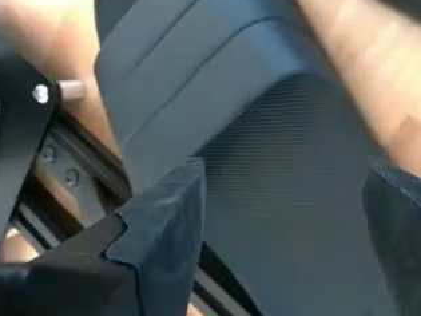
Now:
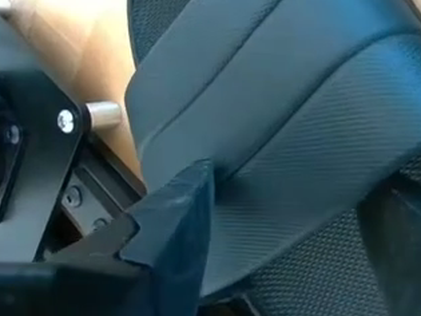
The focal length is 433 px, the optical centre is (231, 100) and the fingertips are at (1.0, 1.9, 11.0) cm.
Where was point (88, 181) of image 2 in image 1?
[60, 141]
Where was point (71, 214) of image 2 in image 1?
[44, 172]
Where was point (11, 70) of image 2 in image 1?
out of view
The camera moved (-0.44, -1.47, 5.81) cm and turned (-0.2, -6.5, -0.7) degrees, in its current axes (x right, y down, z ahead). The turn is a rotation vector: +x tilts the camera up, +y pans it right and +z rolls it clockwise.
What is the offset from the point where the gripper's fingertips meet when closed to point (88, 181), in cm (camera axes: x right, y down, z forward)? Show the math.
In image 1: (60, 141)
Lens distortion: small
Without the rotation = (60, 141) rotated by (0.2, 6.5, 0.7) degrees = (114, 136)
Shift in y = 136 − 181 = -45 px
Pixels from centre = 136 − 100 = 36 px
Depth = (focal length × move down − pixels from centre × move ahead) / shift = (433 × (-1.47) − 36 × 5.81) / (-45) = (-636.51 − 209.16) / (-45) = -845.67 / (-45) = 18.8 cm
Right of the camera = (x − centre x) × depth / focal length = (88 − 231) × 18.8 / 433 = -6.2 cm
Down from the camera = (y − centre y) × depth / focal length = (181 − 100) × 18.8 / 433 = 3.5 cm
From the fingertips = (right, down, depth) − fingertips = (-6.2, 3.5, 18.8) − (1.0, 1.9, 11.0) = (-7.2, 1.6, 7.8) cm
If I closed now, would that point be between the fingertips? no
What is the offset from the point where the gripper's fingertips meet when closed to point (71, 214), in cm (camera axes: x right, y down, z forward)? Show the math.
In image 1: (44, 172)
Lens distortion: small
Without the rotation = (44, 172) rotated by (0.2, 6.5, 0.7) degrees = (99, 166)
Shift in y = 166 − 214 = -48 px
Pixels from centre = 166 − 100 = 66 px
Depth = (focal length × move down − pixels from centre × move ahead) / shift = (433 × (-1.47) − 66 × 5.81) / (-48) = (-636.51 − 383.46) / (-48) = -1019.97 / (-48) = 21.2 cm
Right of the camera = (x − centre x) × depth / focal length = (71 − 231) × 21.2 / 433 = -7.8 cm
Down from the camera = (y − centre y) × depth / focal length = (214 − 100) × 21.2 / 433 = 5.6 cm
From the fingertips = (right, down, depth) − fingertips = (-7.8, 5.6, 21.2) − (1.0, 1.9, 11.0) = (-8.8, 3.7, 10.2) cm
If I closed now, would that point be between the fingertips? no
